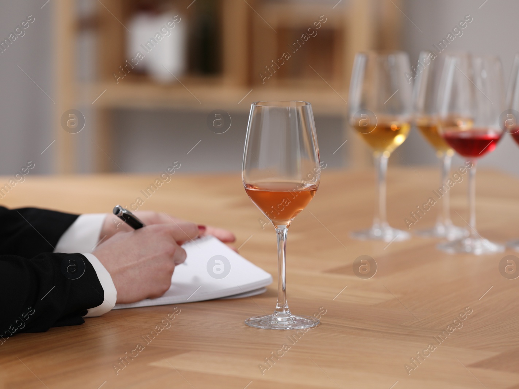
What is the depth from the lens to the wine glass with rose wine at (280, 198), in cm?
181.4
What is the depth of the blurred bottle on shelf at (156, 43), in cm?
497.1
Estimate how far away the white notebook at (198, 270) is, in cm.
196.7
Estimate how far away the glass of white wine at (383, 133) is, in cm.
229.9
